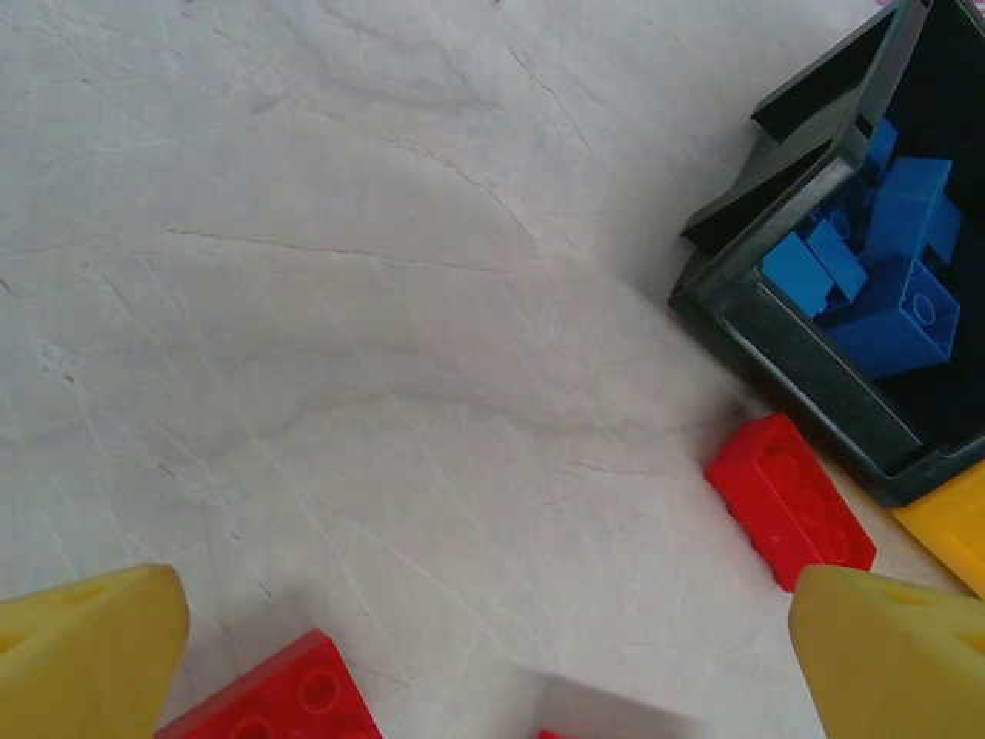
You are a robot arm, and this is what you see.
The arm's lateral step to align the jaws with the red lego located at 767,473 is 9.7 centimeters to the right.
Along where the gripper points, the separation between its tips and the red lego located at 767,473 is 10.3 centimeters.
With respect to the gripper tips, the lateral displacement of the black plastic bin located at 904,431 is 14.9 centimeters to the right.
Relative to the camera, the black plastic bin located at 904,431 sits at a depth of 21.2 centimeters.
